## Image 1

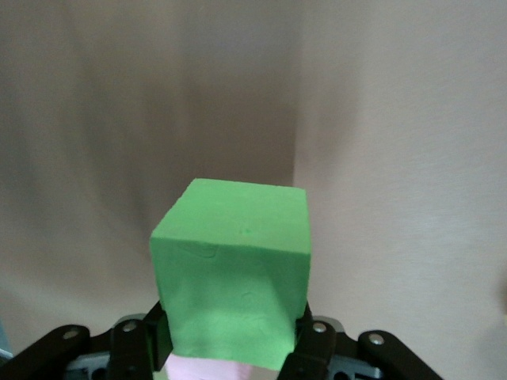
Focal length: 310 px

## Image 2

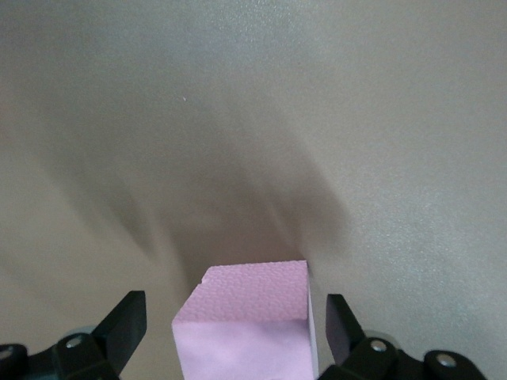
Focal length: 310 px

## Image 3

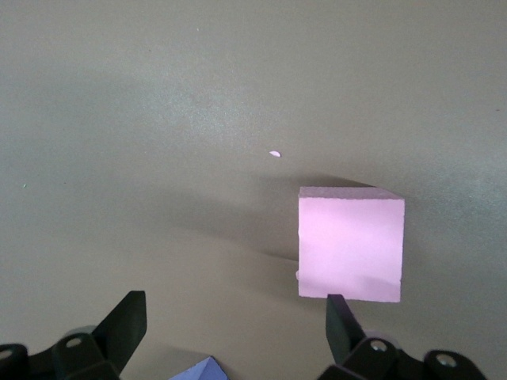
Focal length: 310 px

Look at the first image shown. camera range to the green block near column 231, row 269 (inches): 4.6
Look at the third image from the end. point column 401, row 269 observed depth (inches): 8.7
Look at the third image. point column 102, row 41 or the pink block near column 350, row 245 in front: pink block near column 350, row 245
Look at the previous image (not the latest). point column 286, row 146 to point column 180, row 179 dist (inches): 2.6
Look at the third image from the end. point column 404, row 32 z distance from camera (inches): 6.8
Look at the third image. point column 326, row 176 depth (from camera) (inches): 9.2
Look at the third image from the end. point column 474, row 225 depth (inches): 7.7
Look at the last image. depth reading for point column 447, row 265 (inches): 9.0
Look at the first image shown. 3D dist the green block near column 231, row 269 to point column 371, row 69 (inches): 5.7
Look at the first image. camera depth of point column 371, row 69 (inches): 7.2
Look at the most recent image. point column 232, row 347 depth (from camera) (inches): 10.6
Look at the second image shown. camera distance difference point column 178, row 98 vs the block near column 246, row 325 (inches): 1.7
